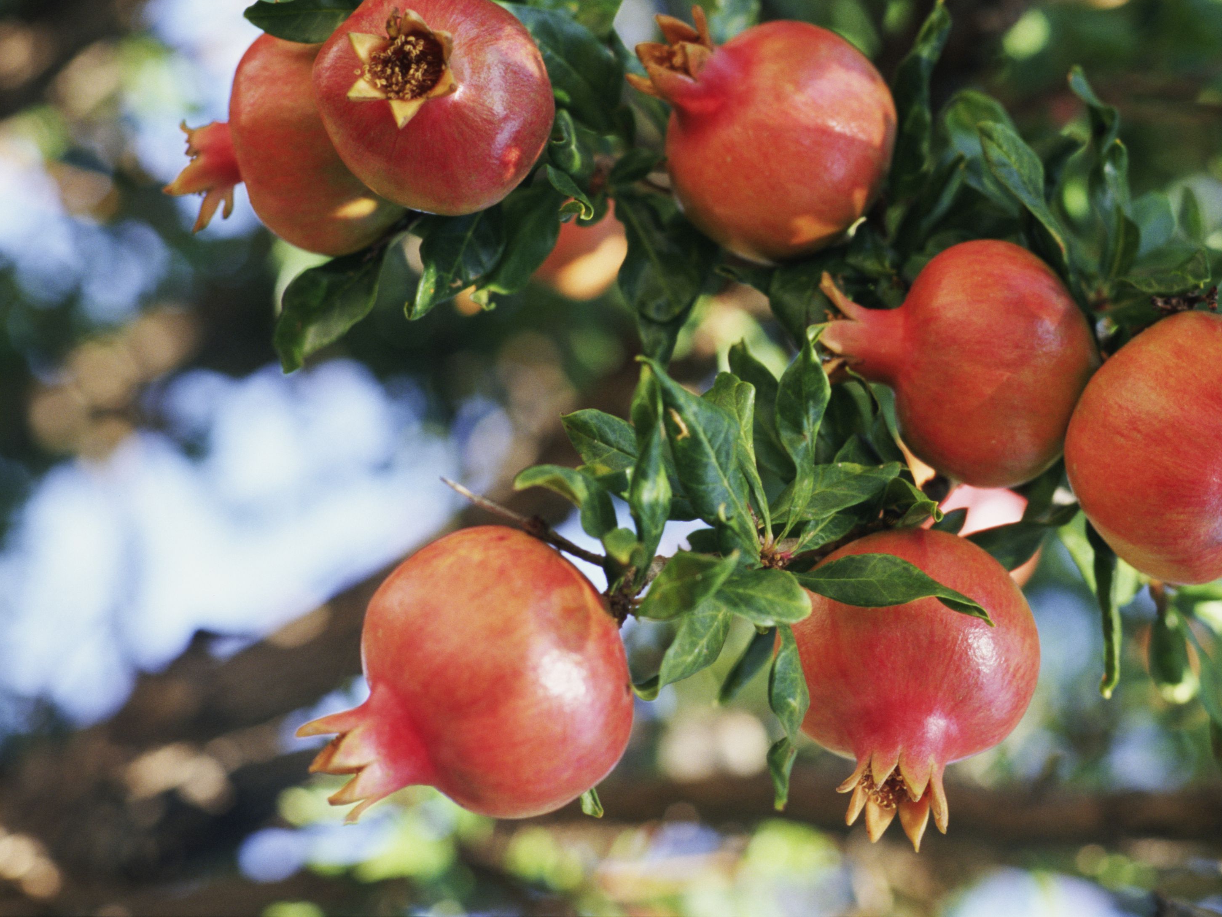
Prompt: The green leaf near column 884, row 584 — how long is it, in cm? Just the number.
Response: 4.9

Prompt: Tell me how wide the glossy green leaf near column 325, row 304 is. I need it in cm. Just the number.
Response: 2.4

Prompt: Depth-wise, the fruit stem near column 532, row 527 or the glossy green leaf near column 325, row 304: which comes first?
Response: fruit stem

